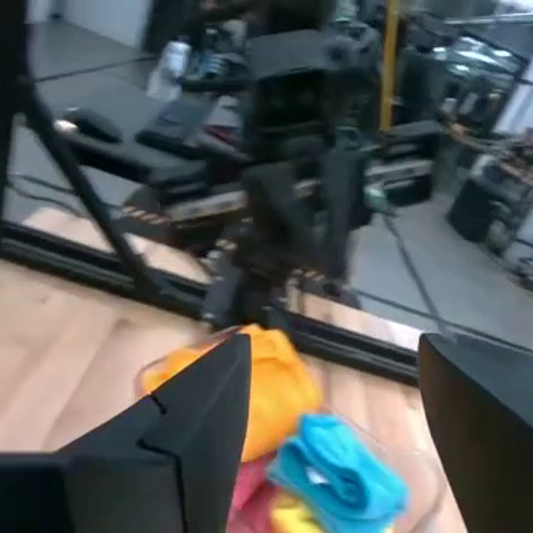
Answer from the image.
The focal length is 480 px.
Input: To center the cloth located at <286, 393> on the gripper's axis, what sideways and vertical motion is required?
(A) 0.8 in right / 8.5 in up (B) 0.8 in left / 8.5 in up (C) 0.8 in right / 8.5 in down (D) 0.8 in left / 8.5 in down
Output: D
Input: What's the depth of the blue towel located at <324, 467> in this frame?
(A) 15.0 in (B) 26.8 in
Output: A
Input: How much further along its pointing direction must the tool tip go to reach the level of the cloth located at <286, 393>?
(A) 6.5 in (B) 20.3 in (C) 35.9 in (D) 11.5 in
Output: D
